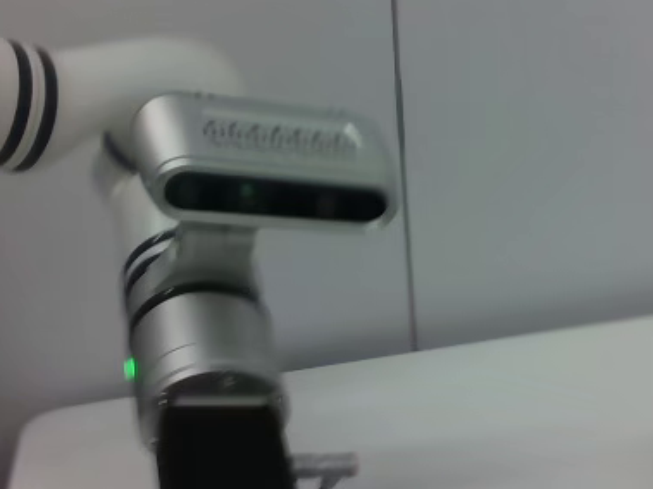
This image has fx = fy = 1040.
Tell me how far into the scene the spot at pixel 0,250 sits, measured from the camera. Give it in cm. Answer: The camera is 74.7 cm from the spot at pixel 0,250.
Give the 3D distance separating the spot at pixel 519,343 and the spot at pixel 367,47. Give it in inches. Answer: Approximately 9.9 in.
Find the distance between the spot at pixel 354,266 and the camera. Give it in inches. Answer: Maybe 31.8 in.
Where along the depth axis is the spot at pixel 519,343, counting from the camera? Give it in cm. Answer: Roughly 79.3 cm from the viewpoint.
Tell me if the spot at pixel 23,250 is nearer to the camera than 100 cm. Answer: yes
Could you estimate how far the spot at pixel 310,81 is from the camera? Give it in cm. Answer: Roughly 74.1 cm from the viewpoint.
